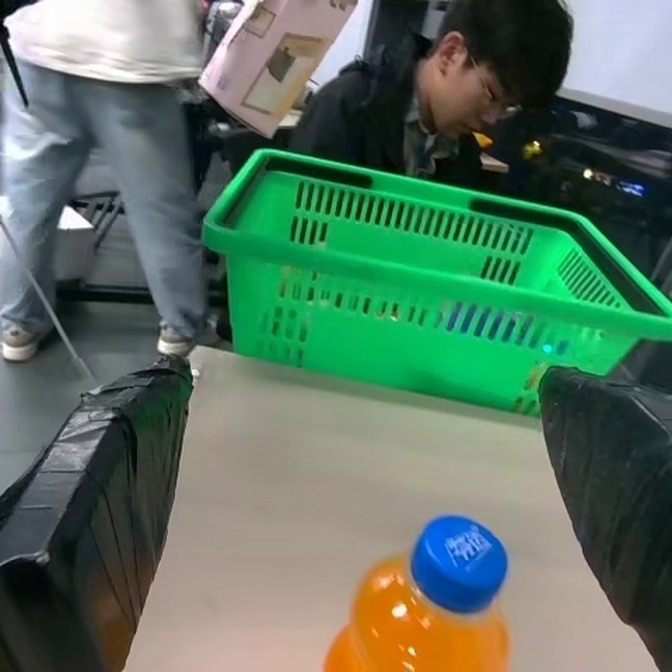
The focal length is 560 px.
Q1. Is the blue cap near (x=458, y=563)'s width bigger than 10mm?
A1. yes

